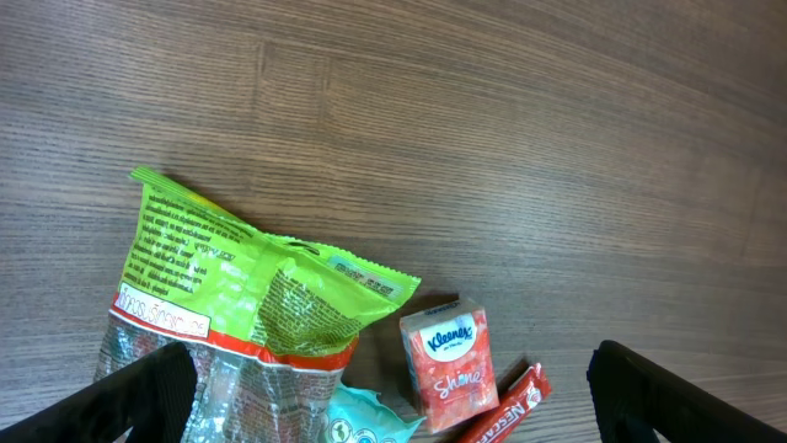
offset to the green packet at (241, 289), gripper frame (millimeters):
69 left, 36 down and 80 forward
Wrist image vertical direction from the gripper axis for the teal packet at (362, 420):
down
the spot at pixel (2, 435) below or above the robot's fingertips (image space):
below
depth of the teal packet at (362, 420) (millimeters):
231
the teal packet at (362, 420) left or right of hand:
left
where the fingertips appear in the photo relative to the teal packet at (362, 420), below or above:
above
